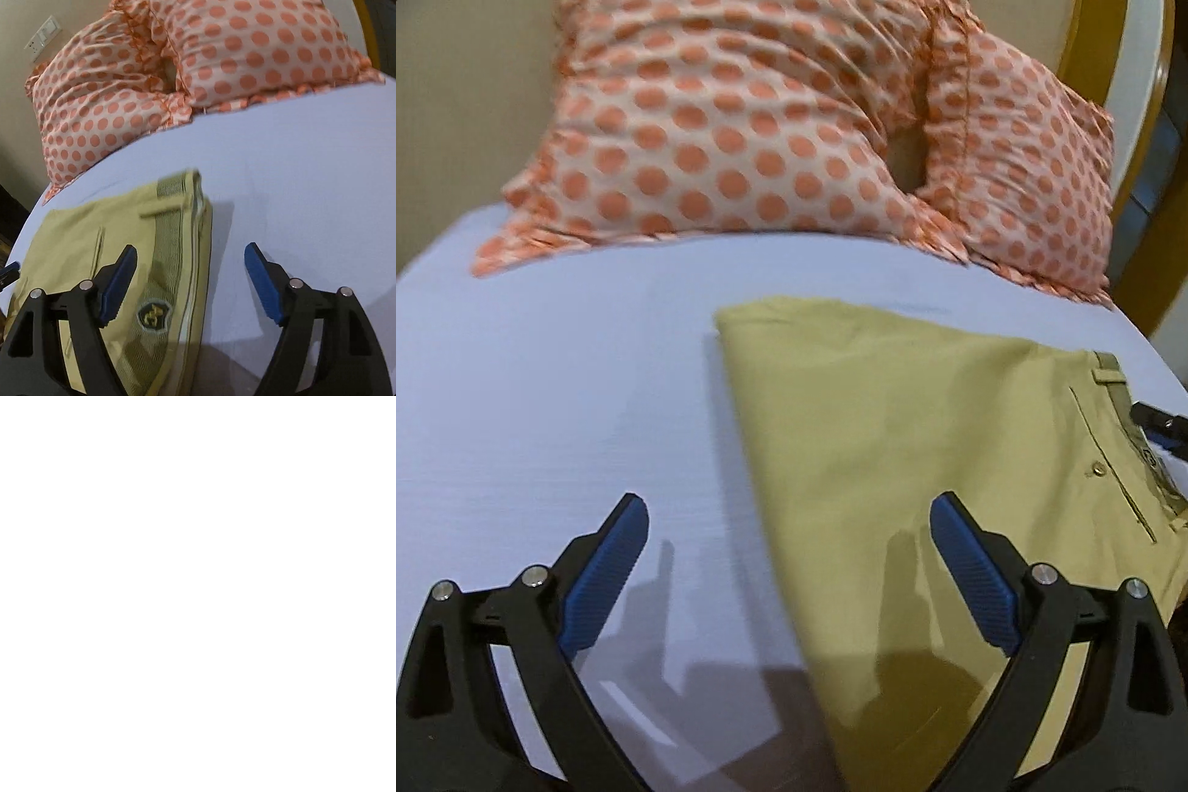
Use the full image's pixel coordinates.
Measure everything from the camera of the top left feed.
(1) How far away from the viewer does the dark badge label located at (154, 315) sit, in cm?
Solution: 9.8 cm
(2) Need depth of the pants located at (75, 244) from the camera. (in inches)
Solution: 6.8 in
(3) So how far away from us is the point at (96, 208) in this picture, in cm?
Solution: 18.8 cm
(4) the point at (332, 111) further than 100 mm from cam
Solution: yes
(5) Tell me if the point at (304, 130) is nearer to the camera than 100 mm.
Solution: no
